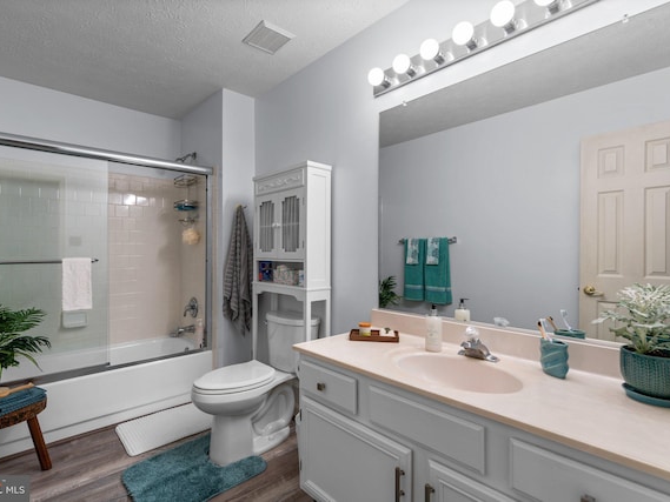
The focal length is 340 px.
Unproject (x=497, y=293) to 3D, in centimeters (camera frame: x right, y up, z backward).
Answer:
(67, -18, -145)

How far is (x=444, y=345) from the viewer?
5.02ft

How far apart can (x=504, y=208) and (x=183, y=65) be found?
90.7 inches

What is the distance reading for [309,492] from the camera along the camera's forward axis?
1445mm

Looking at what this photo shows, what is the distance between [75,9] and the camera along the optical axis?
1.82m

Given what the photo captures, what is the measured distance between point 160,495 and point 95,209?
7.27 feet

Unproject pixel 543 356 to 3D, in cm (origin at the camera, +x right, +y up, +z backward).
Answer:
(70, -36, -119)

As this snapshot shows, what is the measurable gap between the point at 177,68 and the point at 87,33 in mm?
539

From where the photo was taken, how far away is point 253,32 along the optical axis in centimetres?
202

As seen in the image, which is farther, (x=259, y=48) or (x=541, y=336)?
(x=259, y=48)

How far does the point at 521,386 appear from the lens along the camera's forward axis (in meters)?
1.12

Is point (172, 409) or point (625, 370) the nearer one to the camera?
point (625, 370)

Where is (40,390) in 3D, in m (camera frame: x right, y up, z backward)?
(-1.56, -0.74, -1.78)

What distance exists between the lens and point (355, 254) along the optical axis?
6.72ft

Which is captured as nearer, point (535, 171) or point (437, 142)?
point (535, 171)

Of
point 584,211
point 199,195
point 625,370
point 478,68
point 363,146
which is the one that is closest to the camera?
point 625,370

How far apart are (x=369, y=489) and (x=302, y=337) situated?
102cm

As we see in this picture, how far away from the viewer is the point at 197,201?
2958mm

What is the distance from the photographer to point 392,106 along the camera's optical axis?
184cm

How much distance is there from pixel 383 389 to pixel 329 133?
1.63 metres

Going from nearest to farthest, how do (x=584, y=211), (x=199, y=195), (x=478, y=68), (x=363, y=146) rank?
(x=584, y=211)
(x=478, y=68)
(x=363, y=146)
(x=199, y=195)

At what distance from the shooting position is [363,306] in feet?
6.59

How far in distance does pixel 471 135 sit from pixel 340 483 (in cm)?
152
